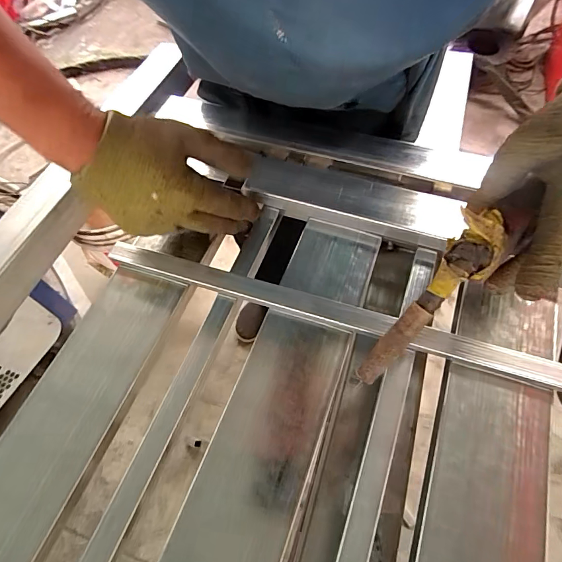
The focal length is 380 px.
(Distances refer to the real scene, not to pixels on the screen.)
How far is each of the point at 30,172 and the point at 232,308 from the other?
5.391 ft

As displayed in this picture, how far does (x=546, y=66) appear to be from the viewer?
166.7 cm

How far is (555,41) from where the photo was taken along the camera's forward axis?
167.2 centimetres

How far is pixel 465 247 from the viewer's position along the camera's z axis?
274 mm

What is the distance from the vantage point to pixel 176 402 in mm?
316

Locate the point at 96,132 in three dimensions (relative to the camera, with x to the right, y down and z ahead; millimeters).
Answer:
(-146, -117, 302)

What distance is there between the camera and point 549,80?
163.0 cm

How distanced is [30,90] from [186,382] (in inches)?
10.03

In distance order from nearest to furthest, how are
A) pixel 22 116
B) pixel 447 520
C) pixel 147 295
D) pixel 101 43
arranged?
1. pixel 447 520
2. pixel 22 116
3. pixel 147 295
4. pixel 101 43

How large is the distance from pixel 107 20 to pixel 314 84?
233.8cm

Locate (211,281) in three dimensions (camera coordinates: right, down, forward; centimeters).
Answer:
(-6.7, 0.0, 37.0)

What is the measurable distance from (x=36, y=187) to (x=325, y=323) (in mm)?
328

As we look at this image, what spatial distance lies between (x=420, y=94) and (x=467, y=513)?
441 millimetres

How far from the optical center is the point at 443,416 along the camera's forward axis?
298mm

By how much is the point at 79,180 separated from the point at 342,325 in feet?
0.825

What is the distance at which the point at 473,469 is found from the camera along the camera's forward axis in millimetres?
280

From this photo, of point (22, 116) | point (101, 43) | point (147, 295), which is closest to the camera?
point (22, 116)

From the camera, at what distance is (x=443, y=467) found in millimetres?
278

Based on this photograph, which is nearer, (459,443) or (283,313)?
(459,443)

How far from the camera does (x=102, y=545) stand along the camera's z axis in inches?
10.57

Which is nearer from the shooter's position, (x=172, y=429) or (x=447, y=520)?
(x=447, y=520)

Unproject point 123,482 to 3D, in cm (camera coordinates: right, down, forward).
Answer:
(-11.8, 15.1, 28.7)

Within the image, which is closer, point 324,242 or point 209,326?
point 209,326
